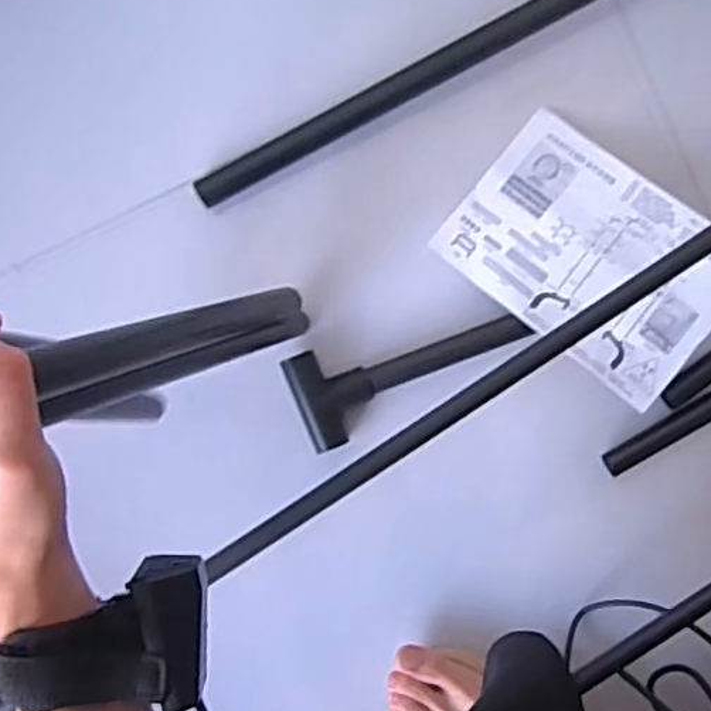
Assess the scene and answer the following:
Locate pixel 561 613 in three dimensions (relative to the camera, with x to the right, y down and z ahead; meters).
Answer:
(0.165, 0.207, 0.616)

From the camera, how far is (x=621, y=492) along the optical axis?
24.16 inches

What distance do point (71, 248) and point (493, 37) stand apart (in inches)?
14.49

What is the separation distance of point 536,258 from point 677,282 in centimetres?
10.6

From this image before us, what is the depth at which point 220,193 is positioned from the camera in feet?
2.131

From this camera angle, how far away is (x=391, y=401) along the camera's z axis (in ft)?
2.046

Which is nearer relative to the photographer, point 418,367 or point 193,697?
point 193,697

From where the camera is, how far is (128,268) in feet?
2.178

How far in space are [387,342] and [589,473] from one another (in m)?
0.192

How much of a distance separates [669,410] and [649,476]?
5.5 cm

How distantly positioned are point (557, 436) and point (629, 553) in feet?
0.357

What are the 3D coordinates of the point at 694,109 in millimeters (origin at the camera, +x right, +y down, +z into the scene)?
(263, -189, 631)

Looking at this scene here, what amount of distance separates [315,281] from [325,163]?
0.289 ft

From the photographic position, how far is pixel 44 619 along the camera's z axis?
34.5 centimetres

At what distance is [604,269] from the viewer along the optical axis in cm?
60.2

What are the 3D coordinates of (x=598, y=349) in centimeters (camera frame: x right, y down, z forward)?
(18.1, -0.5, 59.2)

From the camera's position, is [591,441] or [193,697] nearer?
[193,697]

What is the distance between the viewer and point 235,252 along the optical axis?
647 millimetres

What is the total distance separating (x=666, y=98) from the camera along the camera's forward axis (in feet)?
2.074

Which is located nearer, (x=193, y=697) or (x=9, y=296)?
(x=193, y=697)

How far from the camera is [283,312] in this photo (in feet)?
1.946
